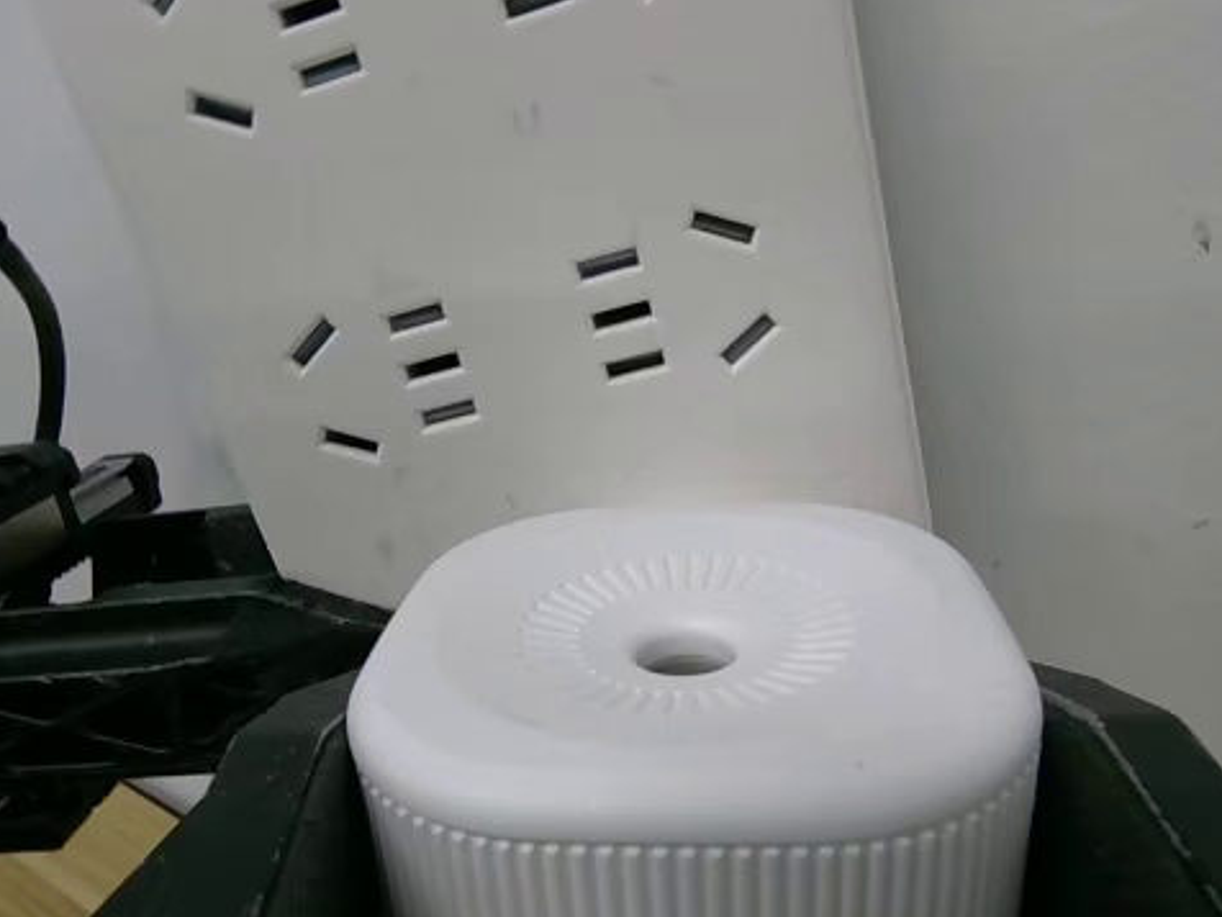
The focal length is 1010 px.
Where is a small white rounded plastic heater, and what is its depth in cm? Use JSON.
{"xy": [694, 764], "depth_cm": 6.8}
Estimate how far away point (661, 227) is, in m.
0.11
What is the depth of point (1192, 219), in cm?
15.0
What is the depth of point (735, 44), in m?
0.10
